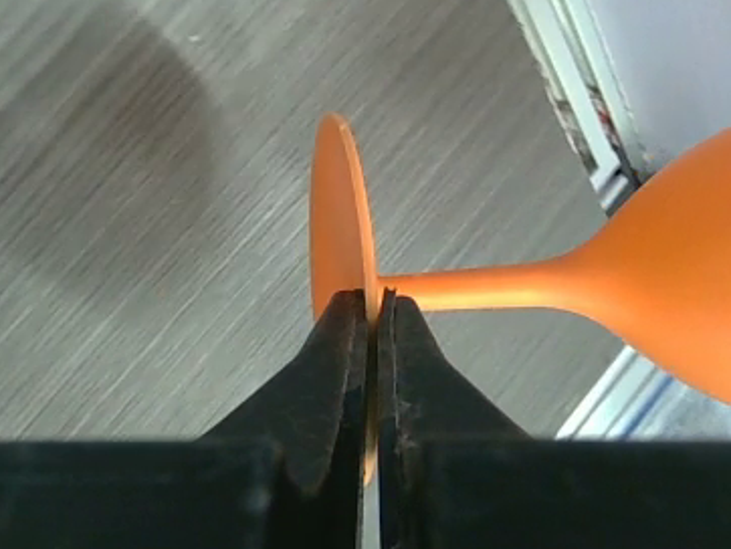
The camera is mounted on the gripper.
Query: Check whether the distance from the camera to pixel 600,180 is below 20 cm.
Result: no
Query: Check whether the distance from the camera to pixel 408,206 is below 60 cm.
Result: yes
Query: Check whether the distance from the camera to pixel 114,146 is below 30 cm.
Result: yes
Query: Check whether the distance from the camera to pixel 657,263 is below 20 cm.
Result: yes
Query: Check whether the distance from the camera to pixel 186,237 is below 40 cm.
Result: yes
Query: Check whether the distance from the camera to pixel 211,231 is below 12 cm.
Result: no
